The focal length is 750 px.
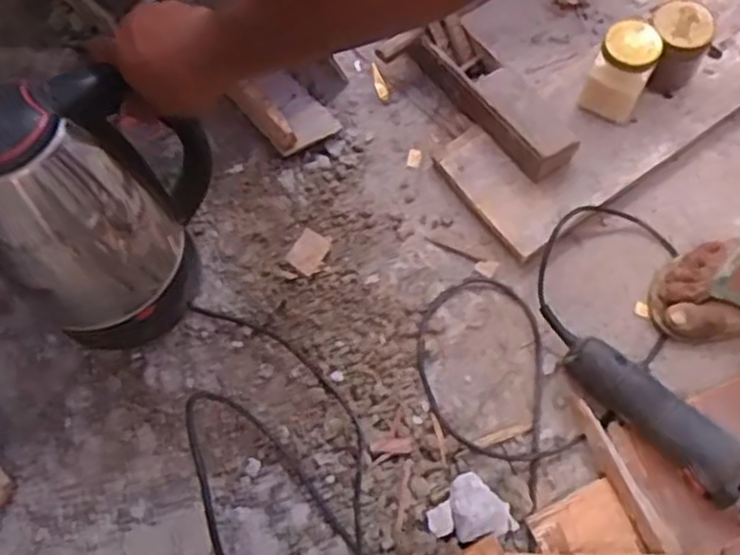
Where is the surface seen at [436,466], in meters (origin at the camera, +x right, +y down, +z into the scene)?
(0.069, 0.196, 0.778)

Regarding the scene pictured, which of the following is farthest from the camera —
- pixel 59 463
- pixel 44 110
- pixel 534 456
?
pixel 534 456

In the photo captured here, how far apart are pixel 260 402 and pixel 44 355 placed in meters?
0.211

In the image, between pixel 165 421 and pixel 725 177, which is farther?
pixel 725 177

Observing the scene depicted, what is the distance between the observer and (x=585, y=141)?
89.1 cm

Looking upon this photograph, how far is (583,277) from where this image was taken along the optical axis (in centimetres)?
85.5

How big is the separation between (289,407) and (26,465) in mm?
245

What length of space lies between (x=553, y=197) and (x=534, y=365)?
0.639ft

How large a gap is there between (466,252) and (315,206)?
0.602 feet

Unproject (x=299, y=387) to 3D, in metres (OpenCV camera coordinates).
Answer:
(-0.072, 0.112, 0.771)

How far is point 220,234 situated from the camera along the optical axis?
0.779 m

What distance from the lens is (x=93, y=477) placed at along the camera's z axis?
684mm

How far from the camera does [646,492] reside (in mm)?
759

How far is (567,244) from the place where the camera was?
871 millimetres

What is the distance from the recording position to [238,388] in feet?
2.410

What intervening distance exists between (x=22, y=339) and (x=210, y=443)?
21.1cm

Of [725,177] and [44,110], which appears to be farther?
[725,177]

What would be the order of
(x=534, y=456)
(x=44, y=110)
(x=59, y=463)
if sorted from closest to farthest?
(x=44, y=110) < (x=59, y=463) < (x=534, y=456)

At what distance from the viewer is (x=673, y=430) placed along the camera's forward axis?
0.727 meters

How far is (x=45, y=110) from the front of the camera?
0.551 metres

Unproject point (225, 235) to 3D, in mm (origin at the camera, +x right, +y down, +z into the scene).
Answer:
(-150, -44, 782)

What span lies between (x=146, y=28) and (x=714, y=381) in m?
0.668
